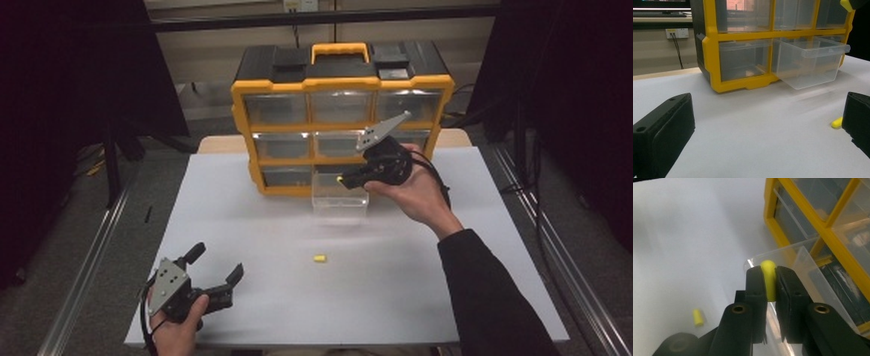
For the yellow earplug at (x=768, y=279) versus the surface at (x=818, y=193), closer to the camera is the yellow earplug at (x=768, y=279).
For the surface at (x=691, y=332) versus the surface at (x=785, y=310), closer to the camera is the surface at (x=785, y=310).
For the surface at (x=666, y=240) versus the surface at (x=716, y=202), closer to the camera is the surface at (x=666, y=240).
For the surface at (x=725, y=333) versus the surface at (x=752, y=214), closer to the camera is the surface at (x=725, y=333).
